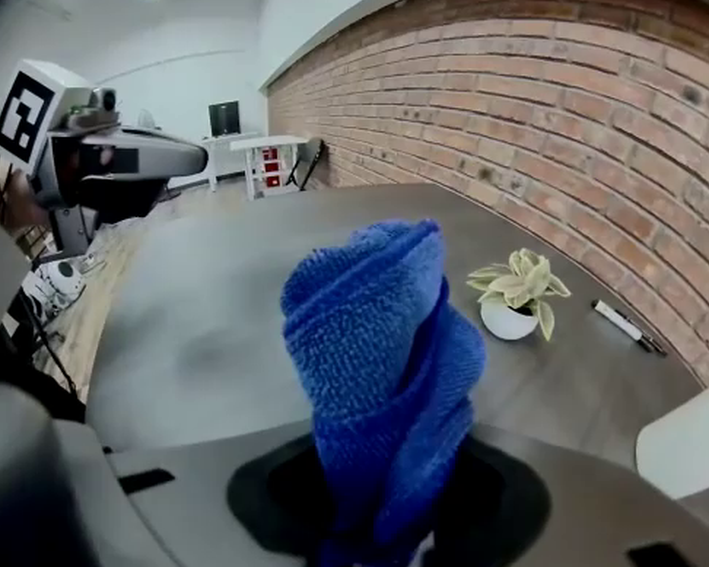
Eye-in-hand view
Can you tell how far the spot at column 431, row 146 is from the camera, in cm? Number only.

65.4

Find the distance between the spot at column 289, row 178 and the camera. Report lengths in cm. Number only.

171.4

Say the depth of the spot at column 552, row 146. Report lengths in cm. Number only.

33.4

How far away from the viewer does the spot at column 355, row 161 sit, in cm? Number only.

111.5

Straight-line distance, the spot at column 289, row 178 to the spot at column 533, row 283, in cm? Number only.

189.5

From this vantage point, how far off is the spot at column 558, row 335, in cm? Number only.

20.0

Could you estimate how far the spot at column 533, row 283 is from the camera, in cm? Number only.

16.4

